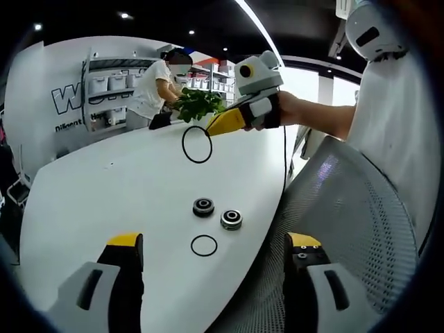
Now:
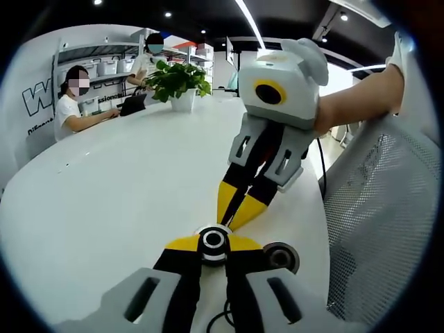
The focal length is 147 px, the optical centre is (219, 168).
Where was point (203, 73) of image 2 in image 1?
[220, 99]
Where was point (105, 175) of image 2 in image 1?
[147, 173]
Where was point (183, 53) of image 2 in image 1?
[206, 70]
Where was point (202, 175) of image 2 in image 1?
[207, 178]
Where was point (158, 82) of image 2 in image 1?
[183, 105]
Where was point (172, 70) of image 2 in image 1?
[194, 95]
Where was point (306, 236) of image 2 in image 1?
[257, 214]
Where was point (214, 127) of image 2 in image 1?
[223, 148]
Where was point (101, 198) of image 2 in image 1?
[145, 185]
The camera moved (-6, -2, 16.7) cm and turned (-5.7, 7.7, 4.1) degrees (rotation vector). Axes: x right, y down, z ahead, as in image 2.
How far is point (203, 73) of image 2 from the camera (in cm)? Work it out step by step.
Match in image 1: (220, 99)
Lens distortion: too large to triangulate
Depth by eye ≈ 67.2 cm
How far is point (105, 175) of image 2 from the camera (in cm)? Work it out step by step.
Match in image 1: (147, 173)
Lens distortion: too large to triangulate
Depth by eye ≈ 22.9 cm
